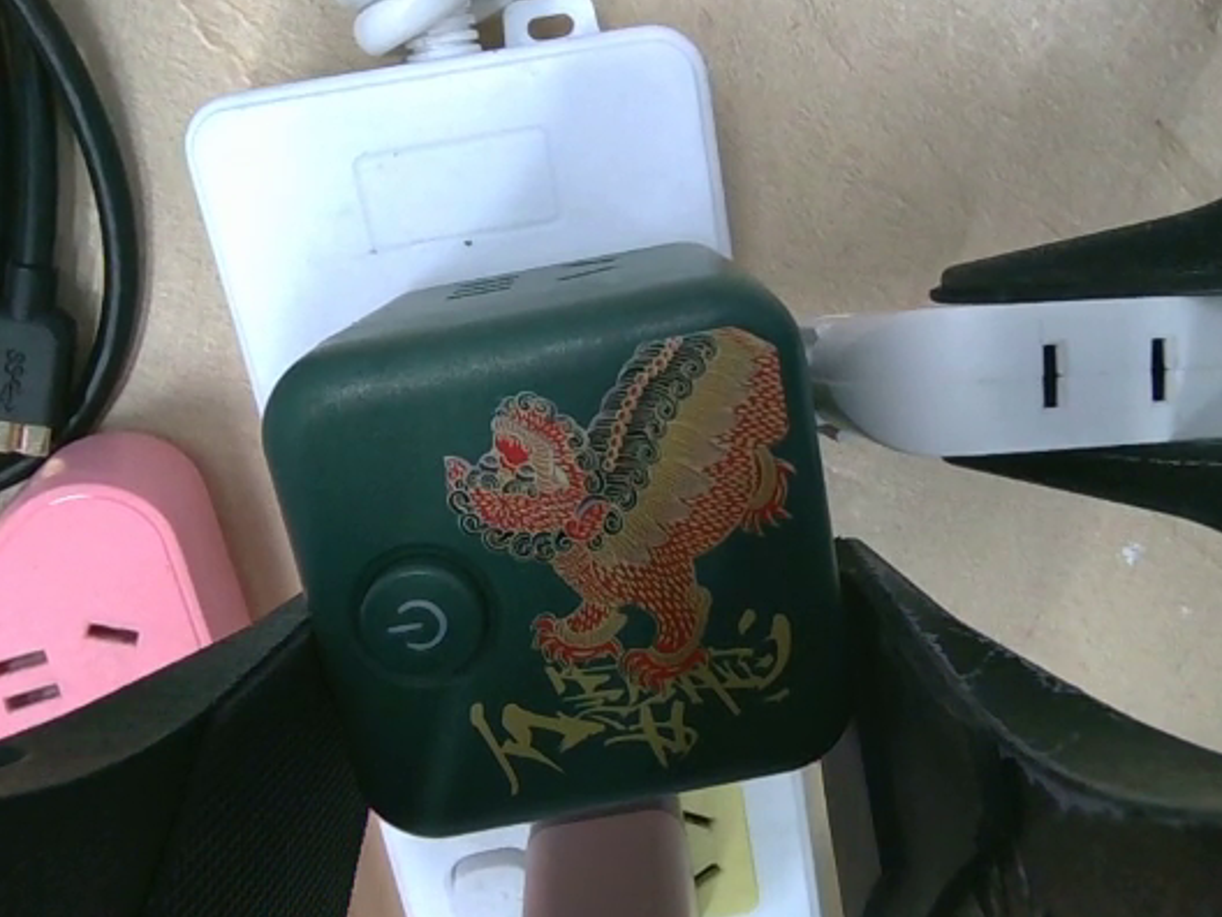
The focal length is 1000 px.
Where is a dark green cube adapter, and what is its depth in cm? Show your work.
Location: (545, 452)
Edge pixels: (305, 588), (821, 490)
Size in pixels = √((821 − 305)² + (588 − 490)²) = 525 px
Physical size ≈ 5.4 cm
Depth = focal length × physical size ÷ size in pixels = 1000 × 5.4 ÷ 525 = 10.3 cm
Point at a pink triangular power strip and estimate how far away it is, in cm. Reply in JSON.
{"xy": [89, 593], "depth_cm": 16.0}
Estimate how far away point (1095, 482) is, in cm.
11.6
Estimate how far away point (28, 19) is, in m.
0.155
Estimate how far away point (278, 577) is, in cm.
19.5
